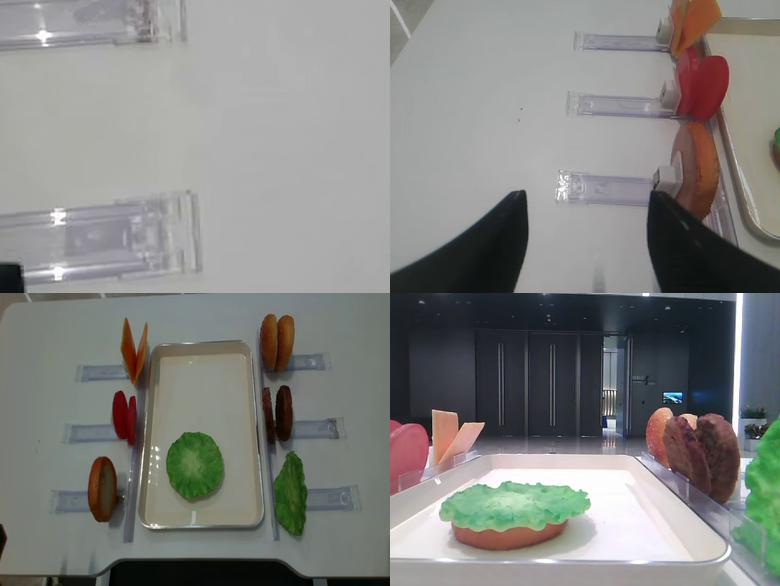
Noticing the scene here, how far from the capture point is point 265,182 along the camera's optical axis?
33.1cm

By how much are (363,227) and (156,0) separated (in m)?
0.17

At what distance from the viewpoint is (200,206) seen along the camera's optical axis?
329mm

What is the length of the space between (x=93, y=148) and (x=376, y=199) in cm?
14.1

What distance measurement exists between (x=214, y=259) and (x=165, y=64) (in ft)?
0.35

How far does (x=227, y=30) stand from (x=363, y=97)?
0.266 ft

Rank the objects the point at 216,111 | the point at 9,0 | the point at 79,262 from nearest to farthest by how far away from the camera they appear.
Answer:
1. the point at 79,262
2. the point at 216,111
3. the point at 9,0

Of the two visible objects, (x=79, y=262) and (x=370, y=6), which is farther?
(x=370, y=6)

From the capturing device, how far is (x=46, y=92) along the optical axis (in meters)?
0.36

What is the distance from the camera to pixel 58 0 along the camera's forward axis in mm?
382

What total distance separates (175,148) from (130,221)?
0.04 metres

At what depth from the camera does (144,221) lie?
0.33 meters

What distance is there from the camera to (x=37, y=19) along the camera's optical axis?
0.38 metres

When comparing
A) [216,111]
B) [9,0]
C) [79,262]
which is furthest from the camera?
[9,0]

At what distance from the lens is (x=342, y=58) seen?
1.163 ft

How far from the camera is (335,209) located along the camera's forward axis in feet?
1.06

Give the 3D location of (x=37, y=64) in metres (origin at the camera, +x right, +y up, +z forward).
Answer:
(-0.082, 0.043, 0.368)

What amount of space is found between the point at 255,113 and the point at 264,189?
41 millimetres

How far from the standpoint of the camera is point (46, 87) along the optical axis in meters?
0.36

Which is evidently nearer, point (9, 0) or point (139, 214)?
point (139, 214)

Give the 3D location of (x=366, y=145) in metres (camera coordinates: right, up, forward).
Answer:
(0.085, 0.000, 0.334)

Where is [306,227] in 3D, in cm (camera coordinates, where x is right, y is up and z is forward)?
(5.2, -3.8, 32.0)
